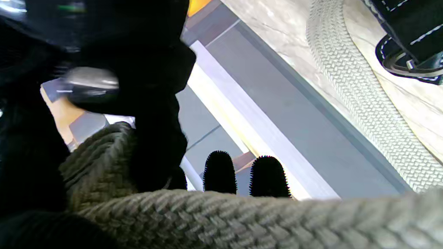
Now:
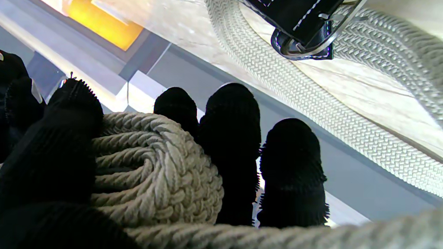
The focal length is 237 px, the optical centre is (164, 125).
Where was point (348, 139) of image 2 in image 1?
[404, 171]
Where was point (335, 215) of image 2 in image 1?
hidden
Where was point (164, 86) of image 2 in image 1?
[221, 65]
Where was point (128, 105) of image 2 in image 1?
hidden
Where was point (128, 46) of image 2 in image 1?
[195, 12]
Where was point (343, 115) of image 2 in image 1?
[410, 146]
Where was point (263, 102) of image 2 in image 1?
[319, 107]
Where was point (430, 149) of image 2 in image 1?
out of view
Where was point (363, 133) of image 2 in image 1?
[424, 170]
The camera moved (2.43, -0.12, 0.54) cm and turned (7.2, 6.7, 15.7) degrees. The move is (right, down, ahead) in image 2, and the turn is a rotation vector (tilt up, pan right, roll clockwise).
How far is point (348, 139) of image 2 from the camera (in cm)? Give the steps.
In image 1: (404, 171)
Lens distortion: too large to triangulate
Depth by eye ≈ 26.7 cm
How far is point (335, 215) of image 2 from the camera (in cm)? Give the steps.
In image 1: hidden, so can't triangulate
Depth by eye ≈ 34.5 cm
